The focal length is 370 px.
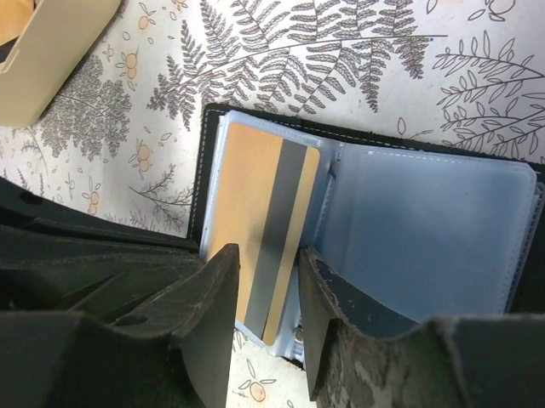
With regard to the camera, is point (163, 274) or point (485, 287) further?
point (163, 274)

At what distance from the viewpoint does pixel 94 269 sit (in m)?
0.16

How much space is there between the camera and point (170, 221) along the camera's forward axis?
0.689 ft

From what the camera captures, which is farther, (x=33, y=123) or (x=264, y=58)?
(x=33, y=123)

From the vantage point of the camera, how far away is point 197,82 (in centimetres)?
19.8

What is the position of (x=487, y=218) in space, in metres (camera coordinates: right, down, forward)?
(0.064, 0.004, 0.109)

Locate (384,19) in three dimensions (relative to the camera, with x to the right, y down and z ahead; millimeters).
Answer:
(43, -71, 142)

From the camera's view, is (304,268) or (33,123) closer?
(304,268)

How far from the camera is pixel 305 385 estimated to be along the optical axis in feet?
0.53

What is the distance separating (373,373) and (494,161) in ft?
0.29

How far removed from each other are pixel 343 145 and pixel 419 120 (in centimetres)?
3.0

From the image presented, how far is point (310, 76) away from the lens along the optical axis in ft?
0.53

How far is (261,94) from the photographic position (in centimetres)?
17.4

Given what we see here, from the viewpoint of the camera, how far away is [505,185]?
106 millimetres

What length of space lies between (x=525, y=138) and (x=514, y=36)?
0.03 meters

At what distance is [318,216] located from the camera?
0.14 meters

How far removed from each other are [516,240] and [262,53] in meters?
0.13

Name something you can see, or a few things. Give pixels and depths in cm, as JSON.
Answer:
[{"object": "beige oval dish", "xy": [32, 59], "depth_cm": 23.4}]
